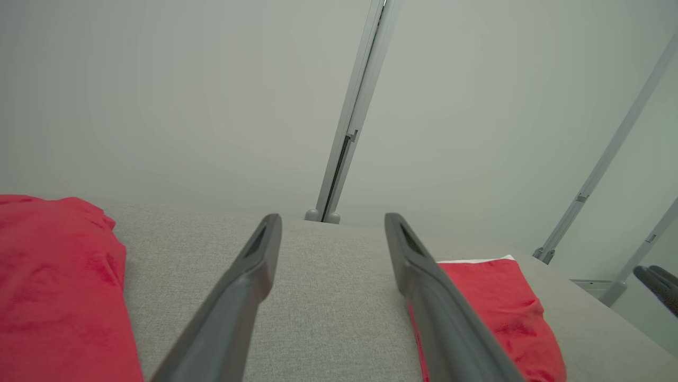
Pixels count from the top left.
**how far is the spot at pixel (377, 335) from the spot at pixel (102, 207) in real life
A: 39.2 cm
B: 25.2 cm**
A

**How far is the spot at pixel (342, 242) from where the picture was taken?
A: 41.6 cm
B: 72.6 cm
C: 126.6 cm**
A

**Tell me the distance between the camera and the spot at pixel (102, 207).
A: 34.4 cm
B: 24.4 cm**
A

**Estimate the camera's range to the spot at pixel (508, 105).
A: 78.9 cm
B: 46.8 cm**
A

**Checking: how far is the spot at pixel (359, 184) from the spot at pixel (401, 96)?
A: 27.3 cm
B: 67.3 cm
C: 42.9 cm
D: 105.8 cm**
A

